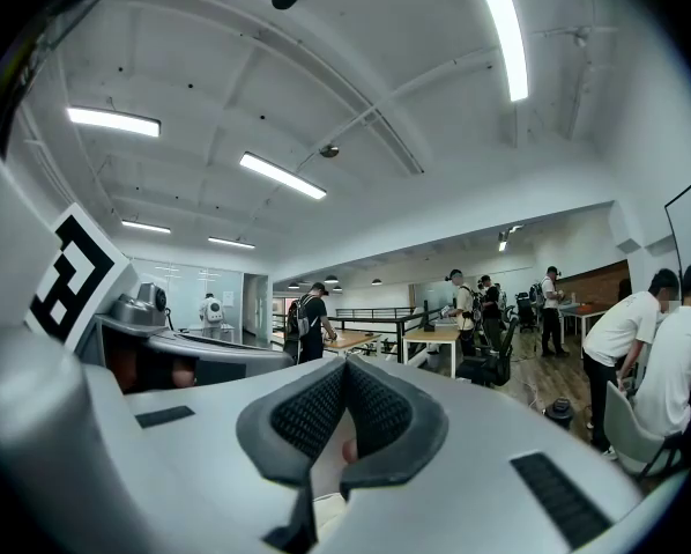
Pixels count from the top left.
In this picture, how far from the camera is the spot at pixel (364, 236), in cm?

about 327.9 cm

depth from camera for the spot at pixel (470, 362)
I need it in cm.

about 155.9 cm

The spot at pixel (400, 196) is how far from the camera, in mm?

about 2809 mm

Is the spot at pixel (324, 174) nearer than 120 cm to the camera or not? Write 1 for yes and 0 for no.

0

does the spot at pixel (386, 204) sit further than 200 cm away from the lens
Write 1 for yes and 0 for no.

1

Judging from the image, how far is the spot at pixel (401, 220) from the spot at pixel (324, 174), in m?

about 1.619 m

